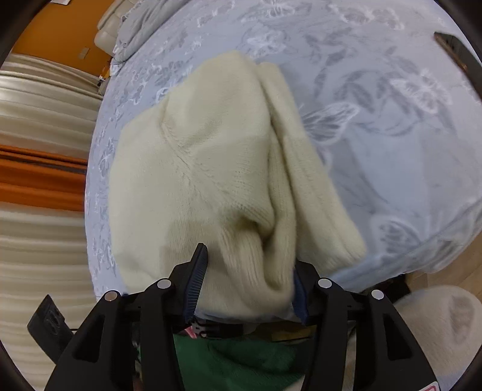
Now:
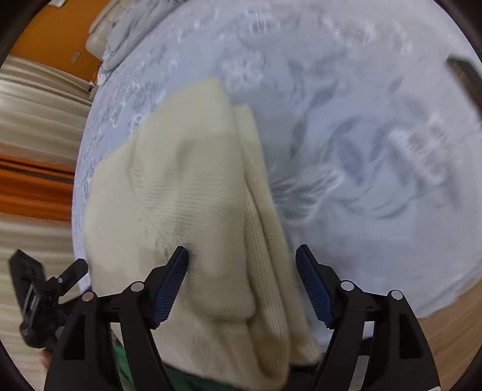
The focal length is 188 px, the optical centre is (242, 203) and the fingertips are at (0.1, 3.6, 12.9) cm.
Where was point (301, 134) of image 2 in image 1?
[322, 82]
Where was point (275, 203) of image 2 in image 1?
[306, 131]
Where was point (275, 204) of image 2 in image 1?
[307, 131]
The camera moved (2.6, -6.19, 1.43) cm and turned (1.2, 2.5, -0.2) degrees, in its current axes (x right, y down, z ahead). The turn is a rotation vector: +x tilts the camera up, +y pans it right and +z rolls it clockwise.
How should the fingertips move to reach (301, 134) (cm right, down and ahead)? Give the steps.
Same point in image 1: (322, 82)
Lens distortion: too large to triangulate
Depth by eye ≈ 13.6 cm
Right of the camera ≈ 4.7 cm
Down from the camera ≈ -5.4 cm
From the fingertips = (right, down, depth) − fingertips = (4.7, -5.4, 13.6) − (0.1, 3.6, 12.9) = (4.6, -9.0, 0.7) cm
If I closed now, would that point be between the fingertips? no
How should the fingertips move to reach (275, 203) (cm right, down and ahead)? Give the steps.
Same point in image 1: (306, 131)
Lens distortion: too large to triangulate
Depth by eye ≈ 14.0 cm
Right of the camera = (x − centre x) × depth ÷ focal length = (275 − 242) × 14.0 ÷ 188 = 2.5 cm
Down from the camera = (y − centre y) × depth ÷ focal length = (203 − 203) × 14.0 ÷ 188 = 0.0 cm
From the fingertips = (right, down, depth) − fingertips = (2.5, 0.0, 14.0) − (0.1, 3.6, 12.9) = (2.4, -3.6, 1.1) cm
If I closed now, would that point be between the fingertips? no
